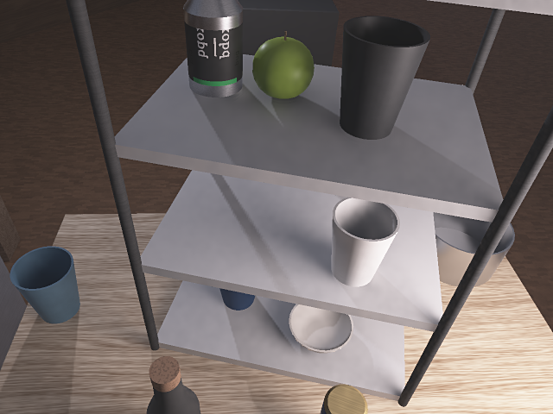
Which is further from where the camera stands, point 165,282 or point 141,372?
point 165,282

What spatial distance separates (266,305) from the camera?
2.519 ft

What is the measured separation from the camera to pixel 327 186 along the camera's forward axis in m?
0.434

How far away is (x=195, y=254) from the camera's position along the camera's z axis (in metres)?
0.597

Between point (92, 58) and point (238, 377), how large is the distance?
1.655ft

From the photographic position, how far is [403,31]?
469 mm

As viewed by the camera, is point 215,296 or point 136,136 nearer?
point 136,136

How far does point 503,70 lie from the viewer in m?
3.479

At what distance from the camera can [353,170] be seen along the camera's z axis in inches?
17.52

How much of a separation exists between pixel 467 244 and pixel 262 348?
0.502 metres

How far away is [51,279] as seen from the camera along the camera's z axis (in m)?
0.754

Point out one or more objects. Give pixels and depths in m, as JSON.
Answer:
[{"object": "bowl", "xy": [320, 329], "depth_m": 0.734}]

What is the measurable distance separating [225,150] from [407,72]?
0.198 meters

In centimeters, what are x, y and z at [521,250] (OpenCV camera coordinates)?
(109.7, 19.5, 197.0)

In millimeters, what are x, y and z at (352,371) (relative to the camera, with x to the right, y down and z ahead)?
(118, 256, 685)

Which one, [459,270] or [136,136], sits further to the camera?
[459,270]

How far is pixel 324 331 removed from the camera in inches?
28.78

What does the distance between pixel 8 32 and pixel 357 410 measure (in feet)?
12.641
